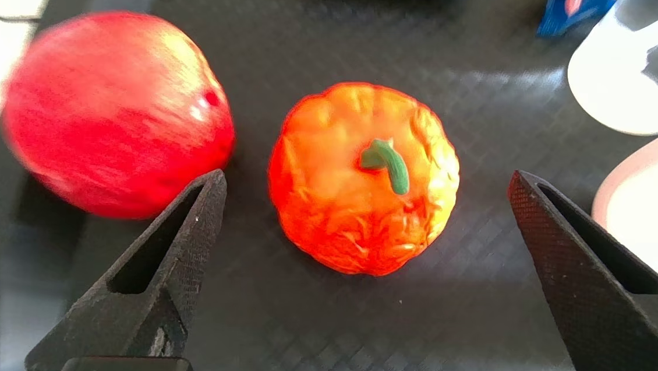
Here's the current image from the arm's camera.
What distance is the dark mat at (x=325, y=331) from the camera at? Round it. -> Roughly 6 in
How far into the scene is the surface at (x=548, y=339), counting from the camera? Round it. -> Roughly 6 in
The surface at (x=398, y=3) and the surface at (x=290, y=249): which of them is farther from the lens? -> The surface at (x=398, y=3)
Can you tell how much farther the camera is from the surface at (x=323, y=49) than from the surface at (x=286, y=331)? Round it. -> Roughly 2 in
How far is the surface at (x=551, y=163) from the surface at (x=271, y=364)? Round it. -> Roughly 7 in
